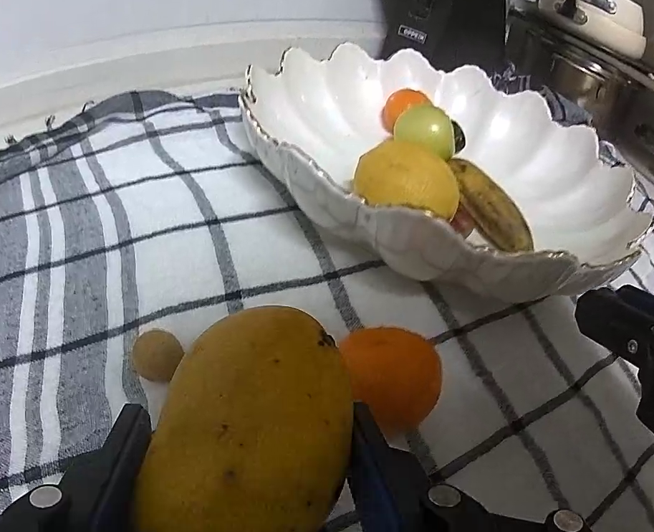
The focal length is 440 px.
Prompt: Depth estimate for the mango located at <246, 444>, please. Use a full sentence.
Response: The distance between the lens and the mango located at <246, 444> is 0.083 meters.

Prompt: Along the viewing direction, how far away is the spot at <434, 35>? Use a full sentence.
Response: The spot at <434, 35> has a depth from the camera of 0.443 meters.

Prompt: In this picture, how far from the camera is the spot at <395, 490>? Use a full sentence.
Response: The range from the camera to the spot at <395, 490> is 0.077 meters.

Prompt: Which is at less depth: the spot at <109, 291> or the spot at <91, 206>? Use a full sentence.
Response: Of the spot at <109, 291> and the spot at <91, 206>, the lower depth value goes to the spot at <109, 291>.

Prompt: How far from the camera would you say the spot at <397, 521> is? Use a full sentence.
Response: Measured from the camera, the spot at <397, 521> is 0.069 meters away.

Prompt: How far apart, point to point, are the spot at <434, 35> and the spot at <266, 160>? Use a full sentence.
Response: The actual distance between the spot at <434, 35> and the spot at <266, 160> is close to 0.330 meters.

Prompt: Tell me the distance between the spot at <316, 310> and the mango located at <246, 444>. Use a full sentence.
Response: The 3D distance between the spot at <316, 310> and the mango located at <246, 444> comes to 0.138 meters.

